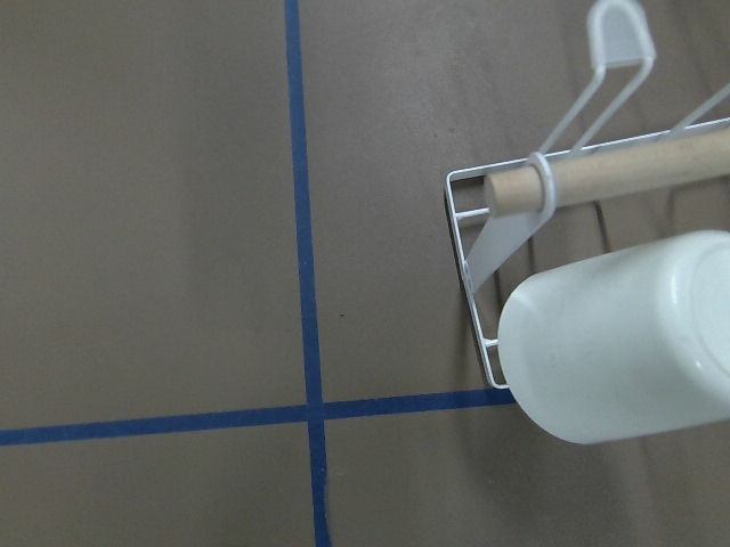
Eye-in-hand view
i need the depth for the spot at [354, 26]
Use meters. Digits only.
0.359

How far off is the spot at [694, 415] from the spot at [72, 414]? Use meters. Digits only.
0.333

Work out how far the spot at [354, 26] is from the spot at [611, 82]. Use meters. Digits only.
0.173

